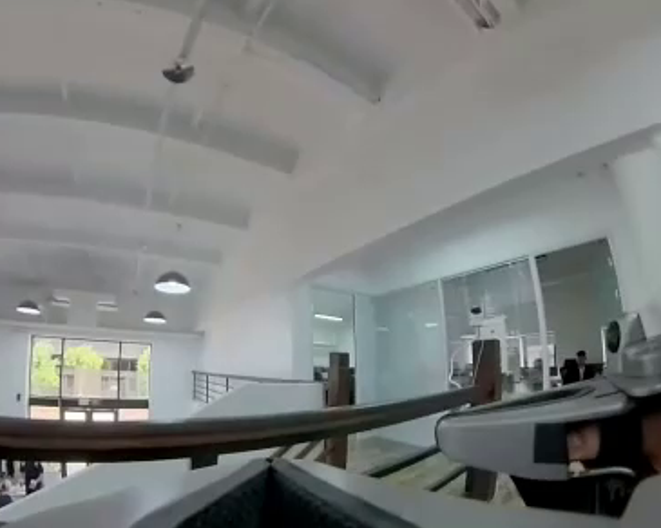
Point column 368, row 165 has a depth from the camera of 254.3cm.
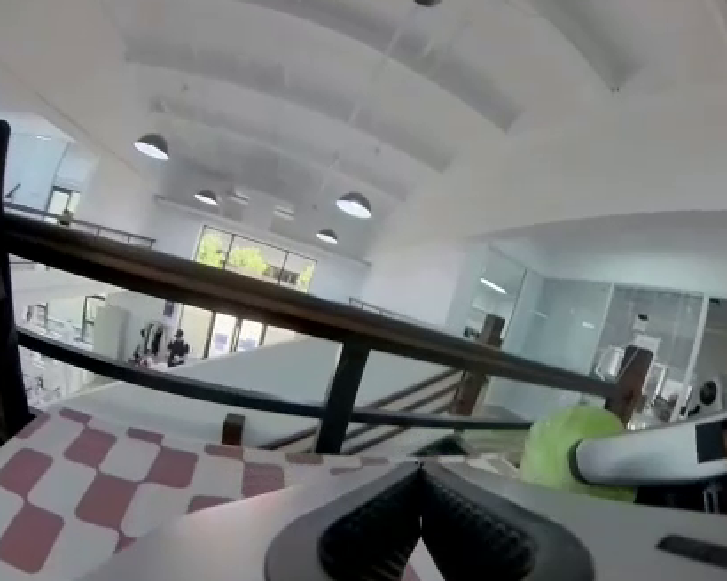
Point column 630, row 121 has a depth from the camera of 130.8cm.
